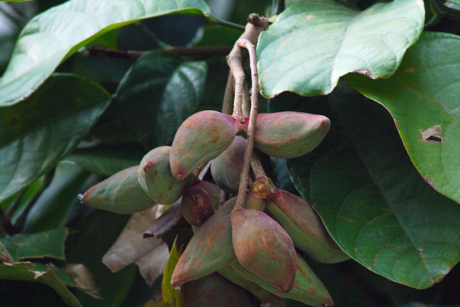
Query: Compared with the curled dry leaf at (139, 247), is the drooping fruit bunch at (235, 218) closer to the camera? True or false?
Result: True.
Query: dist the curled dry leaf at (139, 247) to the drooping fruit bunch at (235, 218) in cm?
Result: 15.5 cm.
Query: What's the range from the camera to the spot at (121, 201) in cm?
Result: 60.2 cm.
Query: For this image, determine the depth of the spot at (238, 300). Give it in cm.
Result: 60.2 cm.
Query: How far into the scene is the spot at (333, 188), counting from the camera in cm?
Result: 61.2 cm.
